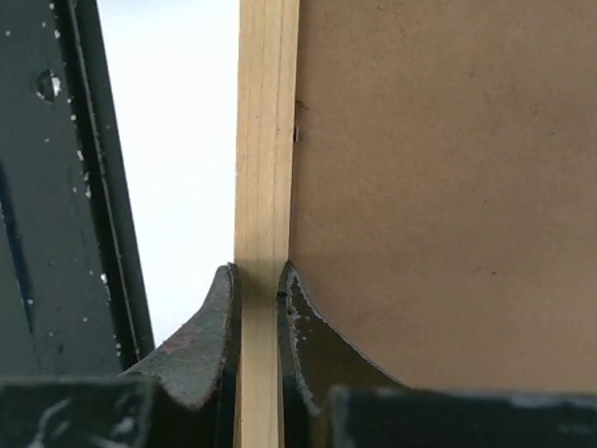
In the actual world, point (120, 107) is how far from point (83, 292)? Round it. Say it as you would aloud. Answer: Twelve centimetres
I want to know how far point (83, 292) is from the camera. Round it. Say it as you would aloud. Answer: Thirty-three centimetres
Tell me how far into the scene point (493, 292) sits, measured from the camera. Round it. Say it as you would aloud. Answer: Eighteen centimetres
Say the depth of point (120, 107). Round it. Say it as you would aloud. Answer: Thirty centimetres
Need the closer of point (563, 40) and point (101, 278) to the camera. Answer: Point (563, 40)
